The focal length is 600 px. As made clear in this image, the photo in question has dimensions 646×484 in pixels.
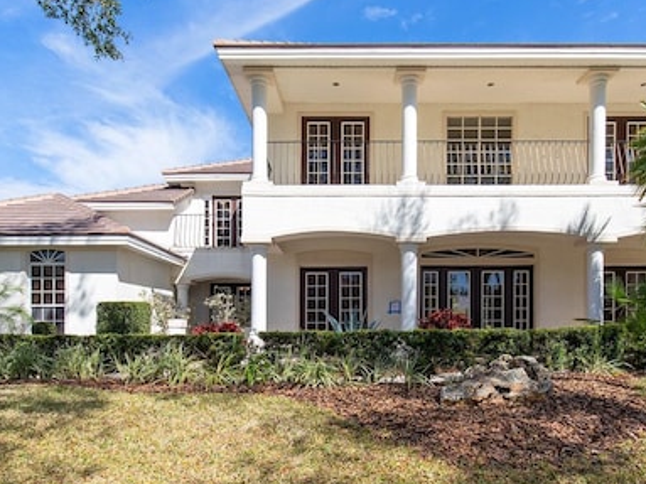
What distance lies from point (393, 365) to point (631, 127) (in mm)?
10902

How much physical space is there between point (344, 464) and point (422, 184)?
8850 mm

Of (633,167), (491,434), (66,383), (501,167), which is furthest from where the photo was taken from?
(501,167)

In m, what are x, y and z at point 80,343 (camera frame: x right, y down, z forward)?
(-4.32, 1.80, 10.64)

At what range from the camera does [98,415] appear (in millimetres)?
7671

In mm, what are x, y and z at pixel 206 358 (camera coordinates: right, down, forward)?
(-2019, 2013, 10385)

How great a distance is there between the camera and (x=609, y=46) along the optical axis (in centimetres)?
1326

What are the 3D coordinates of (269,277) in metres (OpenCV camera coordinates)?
(-1.47, 0.96, 16.29)

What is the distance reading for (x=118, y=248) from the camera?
14481 mm

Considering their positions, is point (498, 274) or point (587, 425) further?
point (498, 274)

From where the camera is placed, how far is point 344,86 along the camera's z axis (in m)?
14.9

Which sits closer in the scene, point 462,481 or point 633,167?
point 462,481

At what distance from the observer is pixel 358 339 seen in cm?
1051

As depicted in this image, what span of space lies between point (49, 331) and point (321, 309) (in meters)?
6.82

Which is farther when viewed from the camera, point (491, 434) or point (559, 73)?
point (559, 73)

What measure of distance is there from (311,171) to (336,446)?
35.5ft

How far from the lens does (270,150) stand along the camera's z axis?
1629 cm

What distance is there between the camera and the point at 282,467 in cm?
606

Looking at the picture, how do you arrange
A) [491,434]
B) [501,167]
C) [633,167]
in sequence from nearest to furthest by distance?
[491,434]
[633,167]
[501,167]

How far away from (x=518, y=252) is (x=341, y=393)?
9.32 meters

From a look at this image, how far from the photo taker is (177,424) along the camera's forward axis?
7.34 meters

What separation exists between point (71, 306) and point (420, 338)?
8533 mm

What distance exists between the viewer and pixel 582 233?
545 inches
